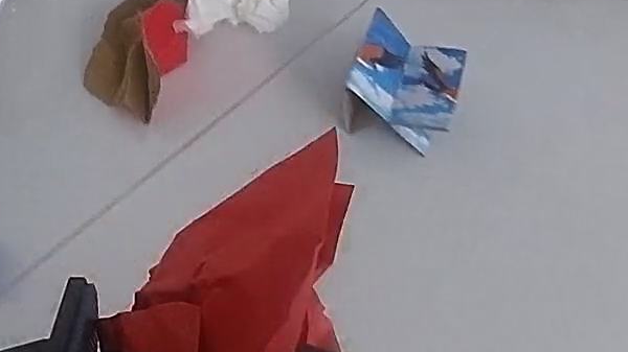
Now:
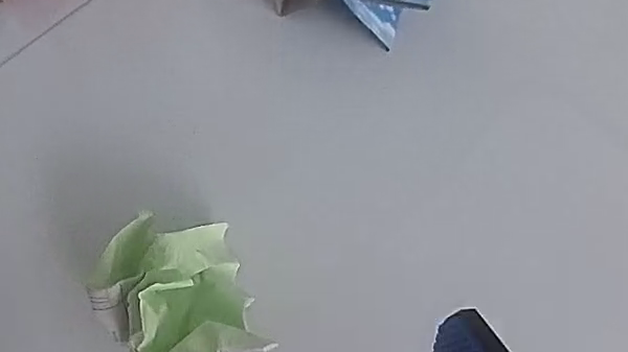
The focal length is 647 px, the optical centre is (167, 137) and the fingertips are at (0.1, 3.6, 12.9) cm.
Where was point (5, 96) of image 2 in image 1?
[159, 196]
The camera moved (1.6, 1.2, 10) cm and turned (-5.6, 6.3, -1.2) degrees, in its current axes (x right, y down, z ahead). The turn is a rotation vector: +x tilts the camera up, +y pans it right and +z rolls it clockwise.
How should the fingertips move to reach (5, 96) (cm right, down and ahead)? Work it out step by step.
Same point in image 1: (159, 196)
Lens distortion: small
With the camera's turn undone = (159, 196) rotated by (5.6, -6.3, 1.2) degrees = (87, 132)
Parallax in x = 87 - 5 = 82 px
Pixels from centre = 87 - 167 = -80 px
Depth = (focal length · move right - pixels from centre · move ahead) / parallax = (647 · 1.6 - (-80) · 10) / 82 = (1035.2 - (-800)) / 82 = 1835.2 / 82 = 22.4 cm
Right of the camera = (x - centre x) · depth / focal length = (5 - 167) · 22.4 / 647 = -5.6 cm
Down from the camera = (y - centre y) · depth / focal length = (96 - 137) · 22.4 / 647 = -1.4 cm
From the fingertips = (right, down, depth) - fingertips = (-5.6, -1.4, 22.4) - (0.1, 3.6, 12.9) = (-5.7, -5.0, 9.5) cm
Between the fingers? no
